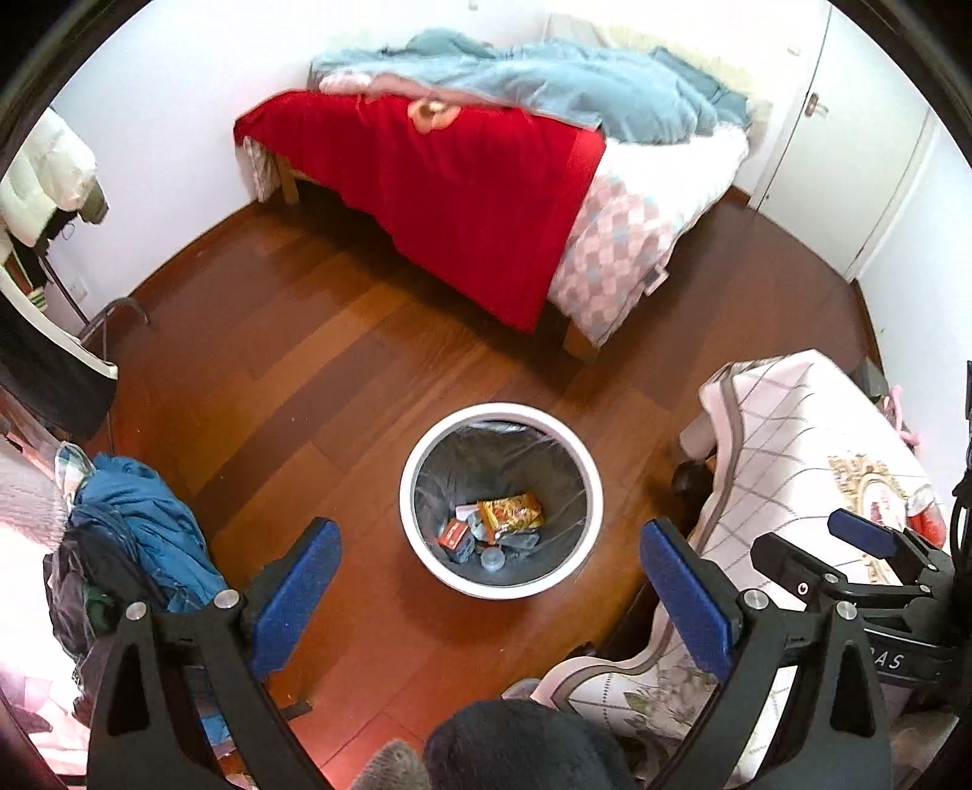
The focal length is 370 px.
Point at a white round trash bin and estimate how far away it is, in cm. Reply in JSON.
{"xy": [487, 451], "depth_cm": 54.6}
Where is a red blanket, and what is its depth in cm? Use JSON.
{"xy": [480, 199], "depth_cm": 64.9}
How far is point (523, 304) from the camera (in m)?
0.754
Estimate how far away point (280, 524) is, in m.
0.630
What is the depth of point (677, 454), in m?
0.776
